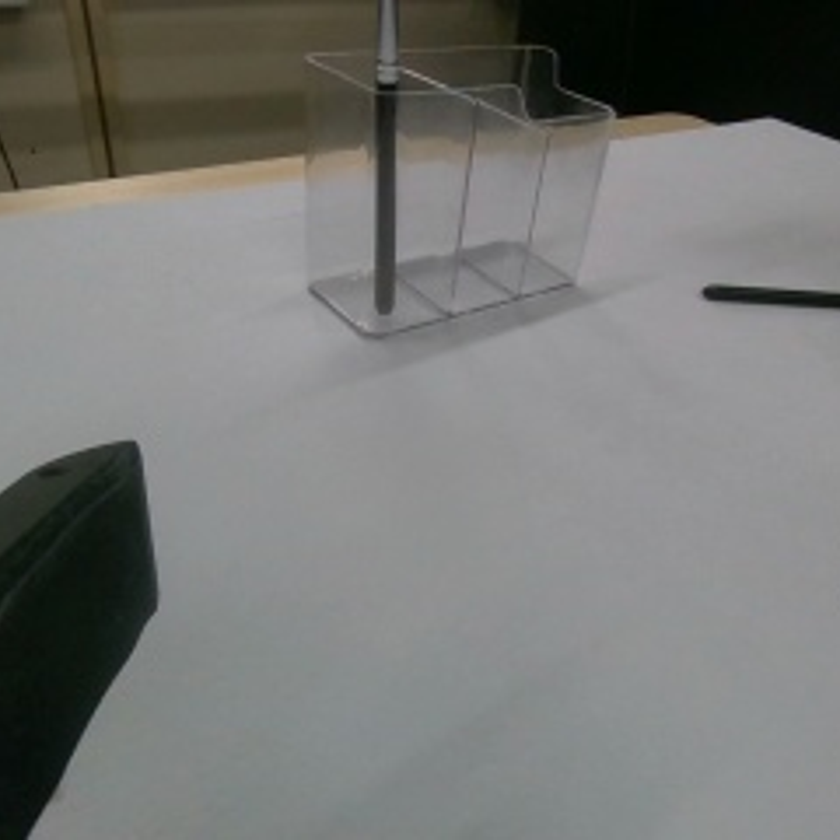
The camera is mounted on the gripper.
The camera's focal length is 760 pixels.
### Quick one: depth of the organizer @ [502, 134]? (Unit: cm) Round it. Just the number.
30

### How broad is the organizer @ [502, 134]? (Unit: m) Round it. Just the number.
0.13

